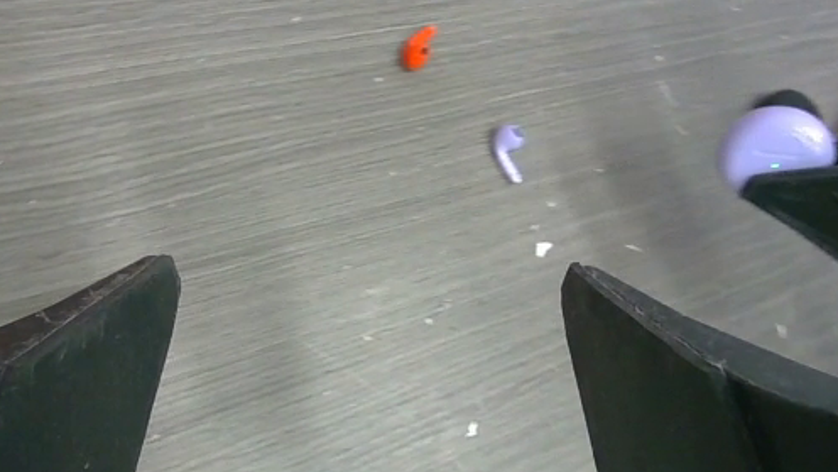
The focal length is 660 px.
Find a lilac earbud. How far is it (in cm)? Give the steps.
Location: (509, 141)
Endpoints: (508, 126), (508, 180)
Size in the image = 180 - 126 = 54 px
Real size ≈ 3.0 cm
Depth = focal length · real size / size in the image = 660 · 3.0 / 54 = 36.7 cm
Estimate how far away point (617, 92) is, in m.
0.421
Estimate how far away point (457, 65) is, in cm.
38.1
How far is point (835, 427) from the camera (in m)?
0.062
